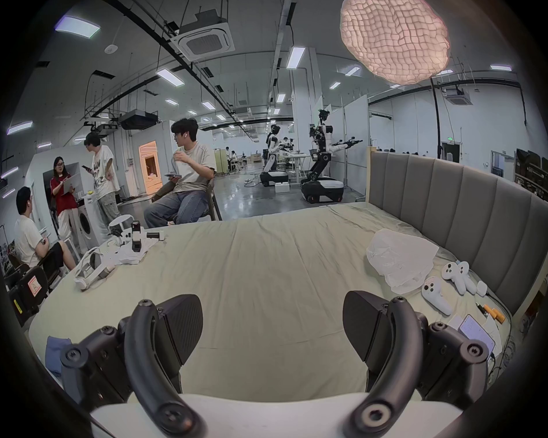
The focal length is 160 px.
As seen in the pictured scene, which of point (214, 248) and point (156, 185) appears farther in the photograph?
point (156, 185)

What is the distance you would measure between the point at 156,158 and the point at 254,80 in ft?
17.757

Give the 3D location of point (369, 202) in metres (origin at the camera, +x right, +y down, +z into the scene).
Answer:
(0.657, -0.115, 1.006)

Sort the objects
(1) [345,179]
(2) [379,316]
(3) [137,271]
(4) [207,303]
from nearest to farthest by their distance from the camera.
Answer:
(2) [379,316] < (4) [207,303] < (3) [137,271] < (1) [345,179]

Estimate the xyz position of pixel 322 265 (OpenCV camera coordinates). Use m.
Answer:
(0.162, 0.154, 0.517)

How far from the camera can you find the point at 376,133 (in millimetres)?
6668

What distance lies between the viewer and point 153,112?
188.48 inches

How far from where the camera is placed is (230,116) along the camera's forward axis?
22.068ft

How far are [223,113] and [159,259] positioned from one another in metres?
8.165

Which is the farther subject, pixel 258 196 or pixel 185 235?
pixel 258 196

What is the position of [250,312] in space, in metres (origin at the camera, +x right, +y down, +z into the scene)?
(-0.059, 0.235, 0.369)

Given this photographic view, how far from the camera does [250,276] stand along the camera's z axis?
0.501m

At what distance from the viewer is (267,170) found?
4.119 m

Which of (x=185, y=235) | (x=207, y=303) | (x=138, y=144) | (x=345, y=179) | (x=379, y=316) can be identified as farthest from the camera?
(x=138, y=144)

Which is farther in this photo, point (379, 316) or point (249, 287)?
point (249, 287)

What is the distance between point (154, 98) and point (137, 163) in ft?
9.731

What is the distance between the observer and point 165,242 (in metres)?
0.737

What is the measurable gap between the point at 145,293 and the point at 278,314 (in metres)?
0.450

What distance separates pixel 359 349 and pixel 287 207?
2.539 metres

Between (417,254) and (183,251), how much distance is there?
2.991 feet

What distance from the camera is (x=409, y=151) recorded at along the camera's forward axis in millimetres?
5192

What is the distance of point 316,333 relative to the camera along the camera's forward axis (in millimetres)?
299

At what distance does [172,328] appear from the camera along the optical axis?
6.3cm
